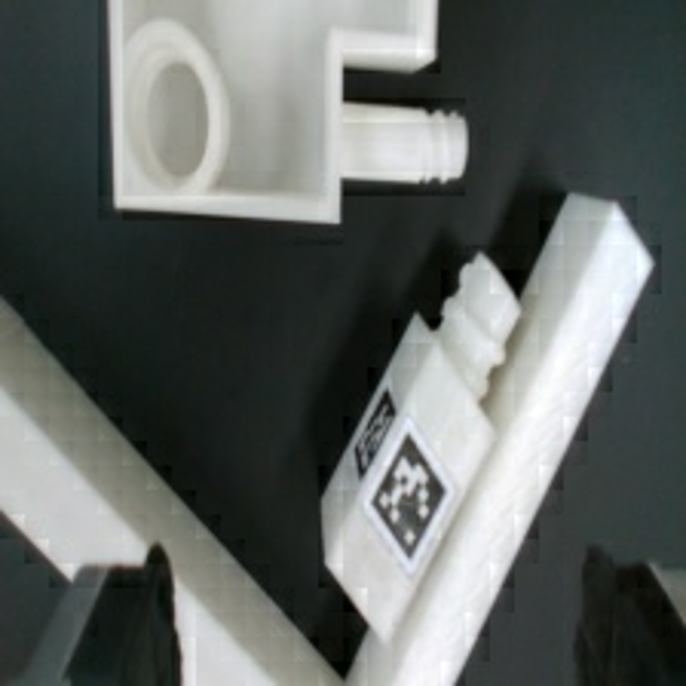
Is the width of the pegged bar too great for fingers that open to 10 cm? (Y/N)
N

Right or left? Which way must the pegged bar be moved for it to appear horizontally centred in the photo?
left

